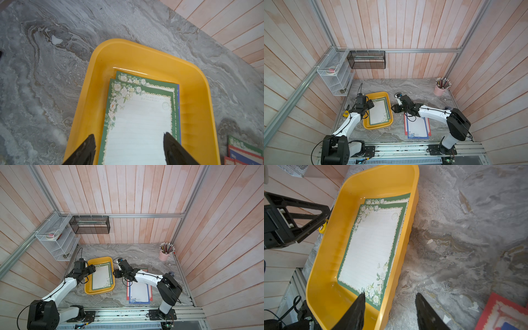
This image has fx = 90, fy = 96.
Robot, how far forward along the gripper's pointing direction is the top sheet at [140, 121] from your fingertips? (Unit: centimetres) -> 8.1
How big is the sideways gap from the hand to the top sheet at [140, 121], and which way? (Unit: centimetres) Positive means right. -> +2.3
